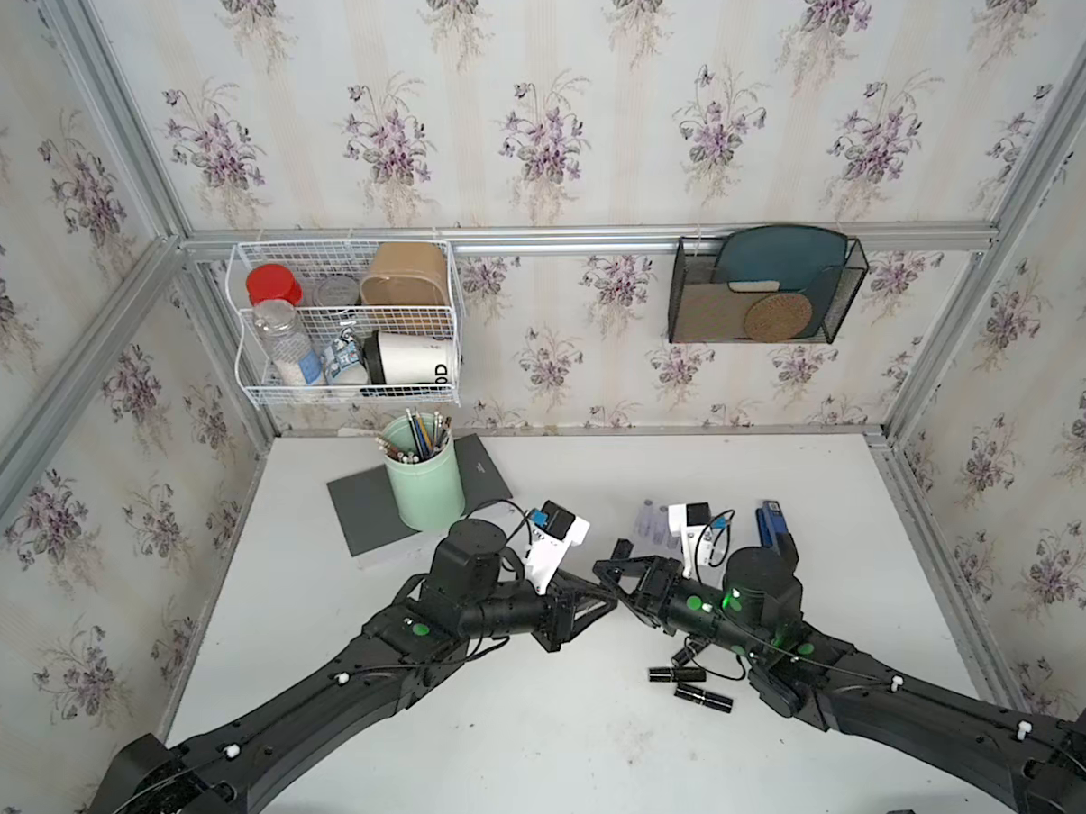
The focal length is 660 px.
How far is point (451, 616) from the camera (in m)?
0.617
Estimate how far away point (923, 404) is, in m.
1.200
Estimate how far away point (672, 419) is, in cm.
125.8
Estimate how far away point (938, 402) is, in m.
1.161
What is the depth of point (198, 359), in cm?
107.0
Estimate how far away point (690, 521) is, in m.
0.743
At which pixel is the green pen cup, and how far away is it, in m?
(423, 460), 0.918 m
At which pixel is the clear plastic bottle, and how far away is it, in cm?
(284, 348), 92.8 cm
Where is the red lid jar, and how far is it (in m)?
(265, 282), 0.926 m
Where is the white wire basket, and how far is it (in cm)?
(345, 323), 95.5 cm
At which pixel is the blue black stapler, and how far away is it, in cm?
(770, 519), 106.9 cm
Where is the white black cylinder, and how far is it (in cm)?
(389, 358), 95.6 cm
